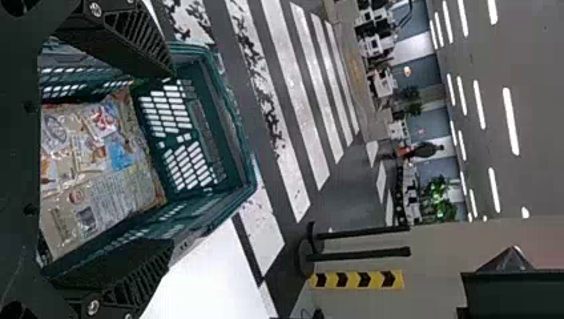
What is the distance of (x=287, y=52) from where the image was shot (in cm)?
321.2

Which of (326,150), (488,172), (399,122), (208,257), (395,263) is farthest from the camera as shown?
(399,122)

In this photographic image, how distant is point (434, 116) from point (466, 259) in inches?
460.53

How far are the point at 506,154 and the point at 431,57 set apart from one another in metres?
7.508

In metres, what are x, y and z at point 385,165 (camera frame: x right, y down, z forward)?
(3.041, 0.216, 8.518)

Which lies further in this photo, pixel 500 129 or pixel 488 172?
pixel 488 172

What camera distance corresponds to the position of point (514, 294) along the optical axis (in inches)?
51.36

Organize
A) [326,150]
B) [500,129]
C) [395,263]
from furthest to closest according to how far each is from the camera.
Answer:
1. [500,129]
2. [326,150]
3. [395,263]

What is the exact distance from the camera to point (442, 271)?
2.124 meters

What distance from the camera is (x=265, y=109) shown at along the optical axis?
2.460 meters

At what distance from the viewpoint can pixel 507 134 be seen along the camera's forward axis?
5.530 meters

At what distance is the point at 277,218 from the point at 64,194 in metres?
2.054

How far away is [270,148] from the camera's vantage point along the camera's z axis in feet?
7.889

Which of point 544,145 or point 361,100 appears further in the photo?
point 361,100

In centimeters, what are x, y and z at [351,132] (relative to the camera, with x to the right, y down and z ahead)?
(129.2, -48.3, 535.8)

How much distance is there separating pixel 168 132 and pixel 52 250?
208mm

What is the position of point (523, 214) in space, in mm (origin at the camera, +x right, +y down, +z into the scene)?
(4670, 1096, 5530)

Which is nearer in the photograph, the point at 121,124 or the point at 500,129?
the point at 121,124

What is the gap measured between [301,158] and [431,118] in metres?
11.461

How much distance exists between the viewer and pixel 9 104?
0.117 m

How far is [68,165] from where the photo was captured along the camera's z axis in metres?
0.293

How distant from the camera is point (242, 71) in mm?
2256

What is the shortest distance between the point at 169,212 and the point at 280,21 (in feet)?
10.500
